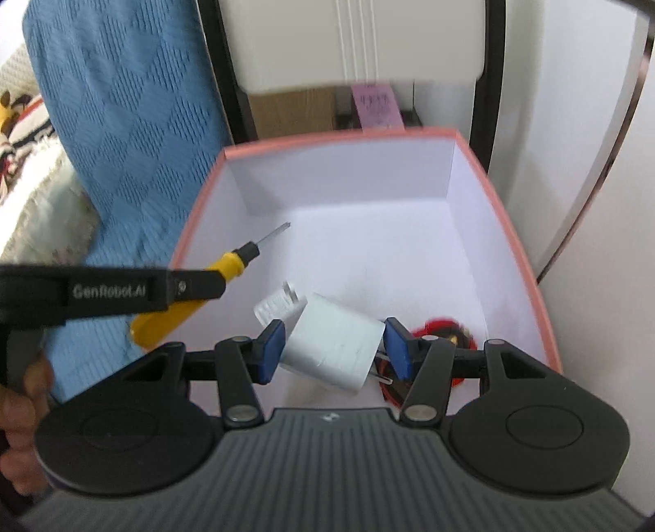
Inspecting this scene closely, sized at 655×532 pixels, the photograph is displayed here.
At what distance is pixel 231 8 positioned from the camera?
23.9cm

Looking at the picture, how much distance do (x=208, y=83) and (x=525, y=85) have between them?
425 millimetres

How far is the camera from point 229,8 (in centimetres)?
23.9

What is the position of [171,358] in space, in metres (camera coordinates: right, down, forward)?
(-0.046, 0.031, 0.075)

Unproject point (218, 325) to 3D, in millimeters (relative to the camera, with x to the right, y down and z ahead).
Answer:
(-122, 80, 310)

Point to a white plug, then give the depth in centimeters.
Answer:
(336, 343), 12.7 centimeters

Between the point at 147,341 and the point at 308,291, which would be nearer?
the point at 147,341

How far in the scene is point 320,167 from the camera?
15.01 inches

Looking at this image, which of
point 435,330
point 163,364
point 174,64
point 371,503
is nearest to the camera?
point 371,503

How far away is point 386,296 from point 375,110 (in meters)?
0.89

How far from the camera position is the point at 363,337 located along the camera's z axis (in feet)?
0.42

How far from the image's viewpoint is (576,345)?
0.27 m

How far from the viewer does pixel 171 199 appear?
1.495ft

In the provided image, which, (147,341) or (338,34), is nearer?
(147,341)

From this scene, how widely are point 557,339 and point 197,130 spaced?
56.6cm

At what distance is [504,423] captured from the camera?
1.84 inches

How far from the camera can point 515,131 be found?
1.210 ft

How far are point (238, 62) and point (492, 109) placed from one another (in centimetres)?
31.5
